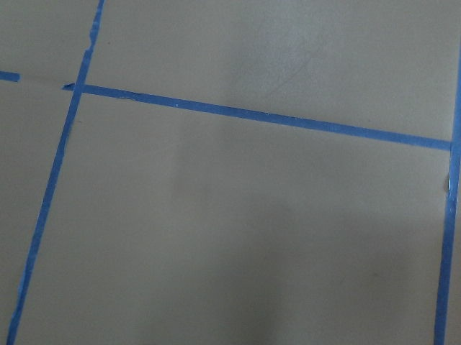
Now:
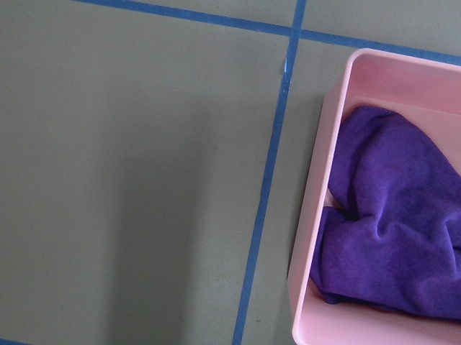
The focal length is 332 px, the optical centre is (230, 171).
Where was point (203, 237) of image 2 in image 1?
out of view
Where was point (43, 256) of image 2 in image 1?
out of view
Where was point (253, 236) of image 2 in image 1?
out of view
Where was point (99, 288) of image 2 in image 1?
out of view
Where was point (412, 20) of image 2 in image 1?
out of view
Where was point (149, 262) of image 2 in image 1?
out of view
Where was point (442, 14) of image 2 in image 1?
out of view
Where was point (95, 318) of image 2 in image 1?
out of view
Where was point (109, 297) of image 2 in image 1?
out of view
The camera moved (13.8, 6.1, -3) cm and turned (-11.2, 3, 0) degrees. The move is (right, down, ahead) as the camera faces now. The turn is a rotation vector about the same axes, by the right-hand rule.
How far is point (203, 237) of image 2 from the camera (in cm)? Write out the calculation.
Match in image 1: out of view, so can't triangulate
Depth by eye ≈ 37.1 cm
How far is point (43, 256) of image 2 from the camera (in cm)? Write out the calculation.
Match in image 1: out of view, so can't triangulate
Depth by eye ≈ 37.9 cm
